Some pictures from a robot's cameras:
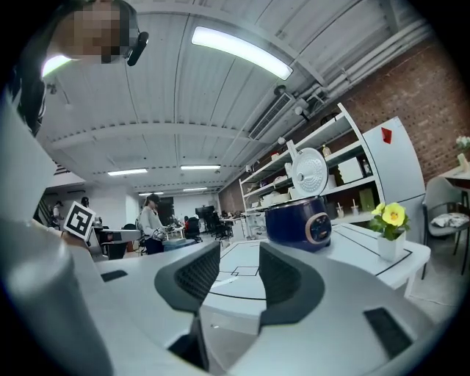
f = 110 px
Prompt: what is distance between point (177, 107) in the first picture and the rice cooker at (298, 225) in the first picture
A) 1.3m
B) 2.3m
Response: B) 2.3m

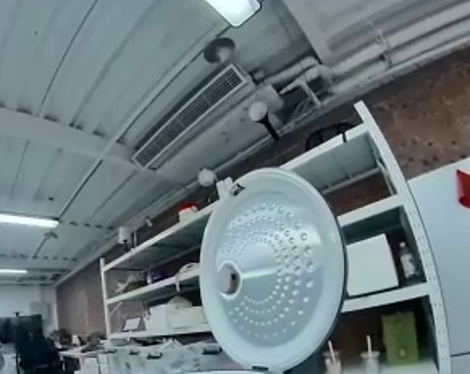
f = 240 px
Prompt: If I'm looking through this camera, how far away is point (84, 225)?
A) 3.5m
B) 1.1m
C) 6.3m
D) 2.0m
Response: A) 3.5m

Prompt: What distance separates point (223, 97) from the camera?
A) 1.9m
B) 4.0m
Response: A) 1.9m

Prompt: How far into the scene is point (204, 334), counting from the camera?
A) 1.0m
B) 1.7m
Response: B) 1.7m

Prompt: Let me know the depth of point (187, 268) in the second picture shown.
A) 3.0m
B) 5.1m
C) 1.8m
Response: C) 1.8m

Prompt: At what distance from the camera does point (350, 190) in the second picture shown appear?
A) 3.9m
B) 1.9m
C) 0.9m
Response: B) 1.9m

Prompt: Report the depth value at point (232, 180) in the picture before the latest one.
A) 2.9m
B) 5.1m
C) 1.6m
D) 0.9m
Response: B) 5.1m

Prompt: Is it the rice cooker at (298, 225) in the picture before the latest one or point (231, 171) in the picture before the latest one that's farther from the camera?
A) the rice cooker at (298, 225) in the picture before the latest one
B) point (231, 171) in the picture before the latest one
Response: B) point (231, 171) in the picture before the latest one

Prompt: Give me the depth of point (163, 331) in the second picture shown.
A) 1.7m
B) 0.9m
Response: A) 1.7m

